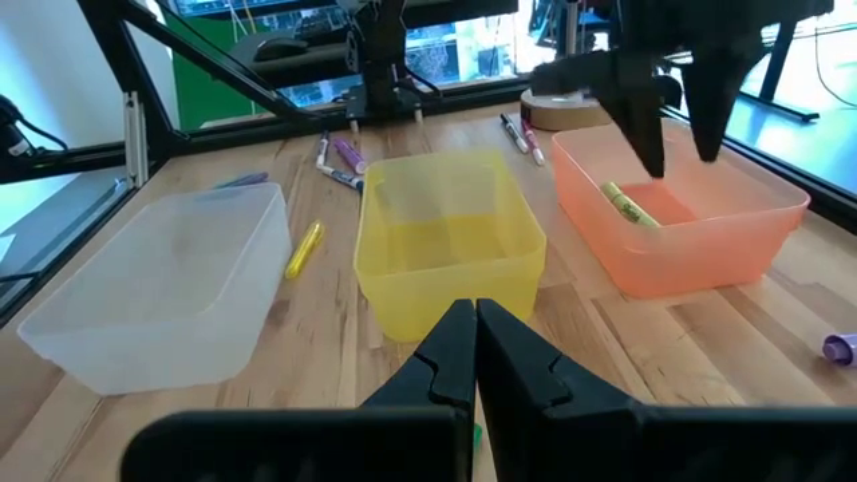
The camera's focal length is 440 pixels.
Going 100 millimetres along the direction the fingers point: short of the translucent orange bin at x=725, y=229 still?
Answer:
Yes
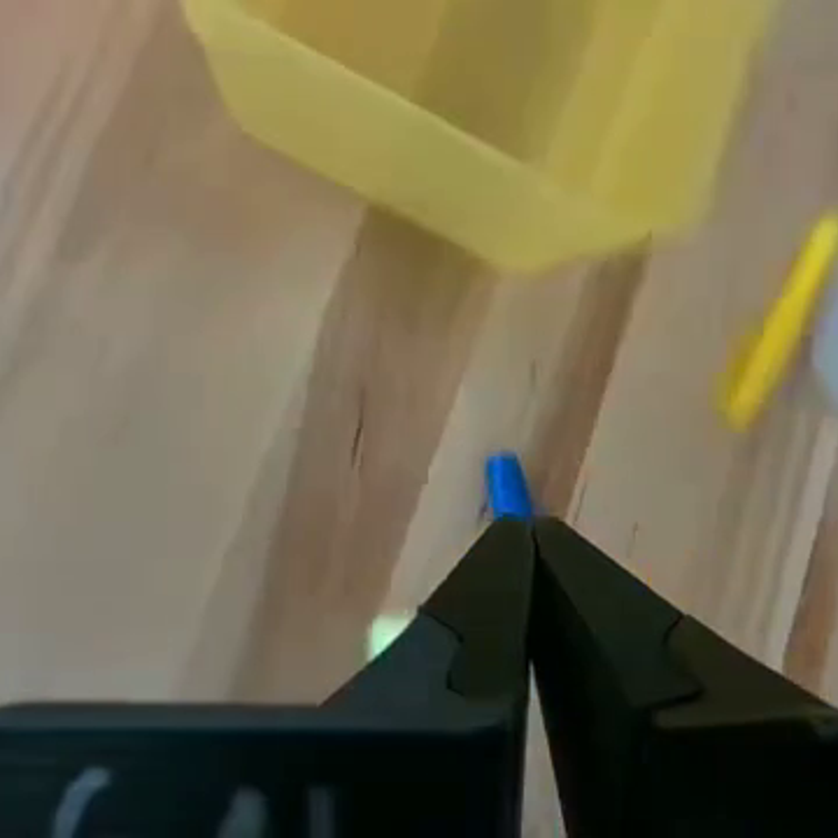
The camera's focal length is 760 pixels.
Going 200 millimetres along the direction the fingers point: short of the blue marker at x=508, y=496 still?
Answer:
No
